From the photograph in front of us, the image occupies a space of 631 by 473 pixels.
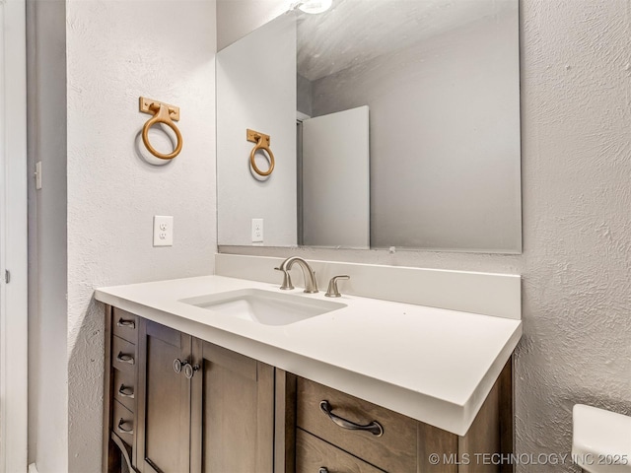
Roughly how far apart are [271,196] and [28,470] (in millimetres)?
1507

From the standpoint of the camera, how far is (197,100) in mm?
1446

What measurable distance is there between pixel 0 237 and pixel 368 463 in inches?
63.7

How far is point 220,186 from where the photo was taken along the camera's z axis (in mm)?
1526

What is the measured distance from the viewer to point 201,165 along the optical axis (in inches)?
57.9

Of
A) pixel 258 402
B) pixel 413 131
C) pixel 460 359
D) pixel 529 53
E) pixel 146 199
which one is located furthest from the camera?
pixel 146 199

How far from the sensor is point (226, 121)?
4.94 feet

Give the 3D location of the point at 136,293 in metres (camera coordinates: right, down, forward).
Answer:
(-0.57, 0.18, 1.06)

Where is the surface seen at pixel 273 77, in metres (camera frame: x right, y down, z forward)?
(-0.18, -0.67, 1.41)

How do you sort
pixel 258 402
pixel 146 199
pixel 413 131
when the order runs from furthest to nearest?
pixel 146 199 > pixel 413 131 > pixel 258 402

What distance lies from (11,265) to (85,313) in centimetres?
53

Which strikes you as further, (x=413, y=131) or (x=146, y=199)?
(x=146, y=199)

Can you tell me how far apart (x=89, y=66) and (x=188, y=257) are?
76 centimetres

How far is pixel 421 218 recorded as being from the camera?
1001 mm

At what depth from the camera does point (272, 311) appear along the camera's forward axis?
1108 mm

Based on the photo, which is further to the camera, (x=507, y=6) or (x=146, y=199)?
(x=146, y=199)

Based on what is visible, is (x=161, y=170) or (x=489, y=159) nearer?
(x=489, y=159)

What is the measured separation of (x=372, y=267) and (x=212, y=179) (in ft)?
2.90

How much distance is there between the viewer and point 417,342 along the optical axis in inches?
24.6

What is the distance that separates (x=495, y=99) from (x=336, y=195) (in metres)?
0.56

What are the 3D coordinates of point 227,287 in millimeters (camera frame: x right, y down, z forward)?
(-319, 183, 1209)

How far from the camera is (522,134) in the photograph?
0.81 meters

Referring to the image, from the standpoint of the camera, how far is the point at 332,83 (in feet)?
3.98
